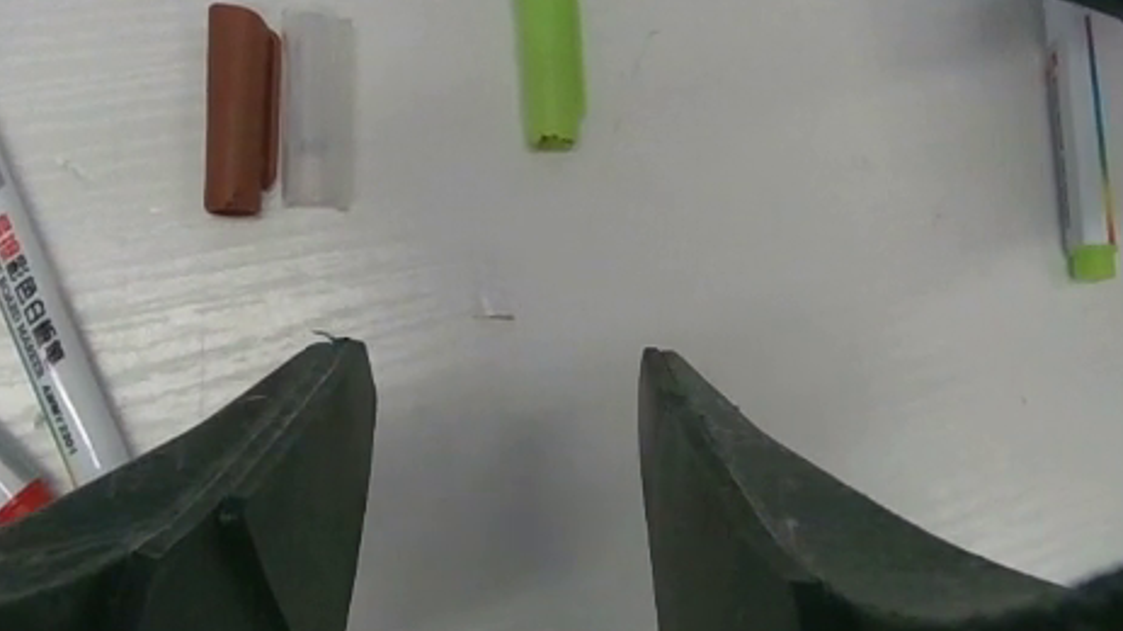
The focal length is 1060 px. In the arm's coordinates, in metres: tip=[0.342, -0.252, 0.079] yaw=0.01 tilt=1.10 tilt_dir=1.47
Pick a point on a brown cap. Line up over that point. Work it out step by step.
Brown cap: pixel (241, 105)
Spot straight below the gripper: (441, 398)
Error right in the image ≈ -0.042 m
Error up in the image ≈ 0.055 m
Image right, in the arm's axes = (cos(yaw), sin(yaw)) = (cos(0.01), sin(0.01)) = (1.000, 0.010)
Image up, in the arm's axes = (-sin(yaw), cos(yaw)) = (-0.010, 1.000)
Move = error right · image right + error up · image up = -0.042 · (1.000, 0.010) + 0.055 · (-0.010, 1.000) = (-0.043, 0.055) m
Goal = tip + move = (0.342, -0.252) + (-0.043, 0.055) = (0.299, -0.197) m
Length of the move = √((-0.043)² + 0.055²) = 0.070 m
Lined up before the move (within 0.02 m)? 0.070 ≥ 0.02, so no
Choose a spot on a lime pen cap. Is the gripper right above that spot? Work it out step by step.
Lime pen cap: pixel (551, 49)
Spot straight below the gripper: (441, 398)
Error right in the image ≈ 0.021 m
Error up in the image ≈ 0.074 m
Image right, in the arm's axes = (cos(yaw), sin(yaw)) = (cos(0.01), sin(0.01)) = (1.000, 0.010)
Image up, in the arm's axes = (-sin(yaw), cos(yaw)) = (-0.010, 1.000)
Move = error right · image right + error up · image up = 0.021 · (1.000, 0.010) + 0.074 · (-0.010, 1.000) = (0.020, 0.074) m
Goal = tip + move = (0.342, -0.252) + (0.020, 0.074) = (0.362, -0.178) m
Length of the move = √(0.020² + 0.074²) = 0.077 m
Lined up (within 0.02 m)? 0.077 ≥ 0.02, so no
